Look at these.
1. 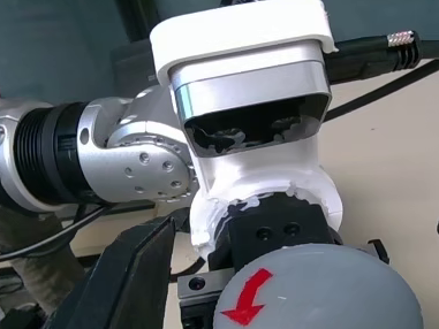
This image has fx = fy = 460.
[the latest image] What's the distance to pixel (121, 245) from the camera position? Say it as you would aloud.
eleven centimetres
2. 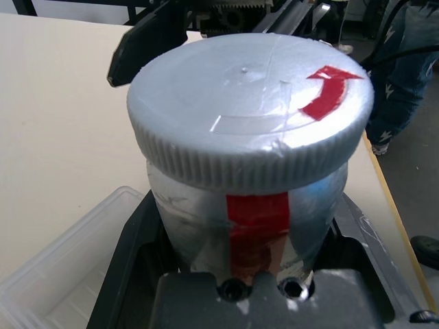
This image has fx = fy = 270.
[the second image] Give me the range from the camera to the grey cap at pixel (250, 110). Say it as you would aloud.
six centimetres
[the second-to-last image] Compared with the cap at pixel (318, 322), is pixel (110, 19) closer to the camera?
no
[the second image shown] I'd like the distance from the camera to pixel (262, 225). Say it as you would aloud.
six centimetres
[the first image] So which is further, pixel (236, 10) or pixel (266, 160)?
pixel (266, 160)
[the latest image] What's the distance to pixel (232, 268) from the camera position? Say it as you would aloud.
eight centimetres
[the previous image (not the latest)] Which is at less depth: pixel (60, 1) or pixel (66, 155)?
pixel (66, 155)
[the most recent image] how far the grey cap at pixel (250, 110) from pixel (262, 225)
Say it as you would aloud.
three centimetres
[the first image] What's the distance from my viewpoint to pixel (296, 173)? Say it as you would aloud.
eighteen centimetres
